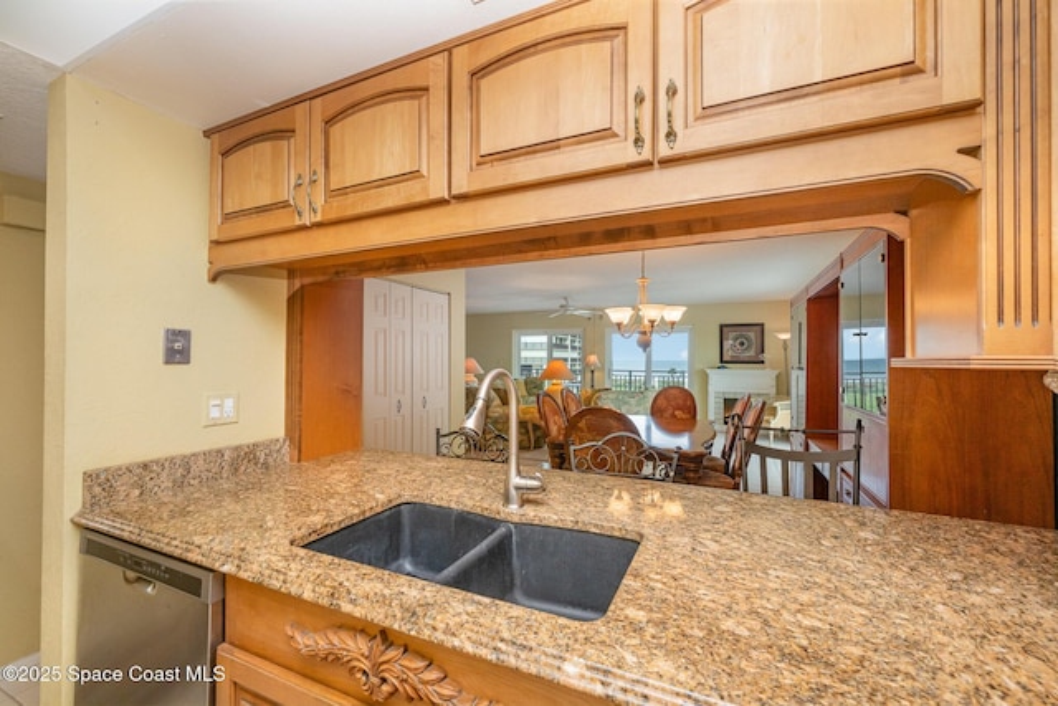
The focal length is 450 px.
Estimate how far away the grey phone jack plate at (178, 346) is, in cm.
149.0
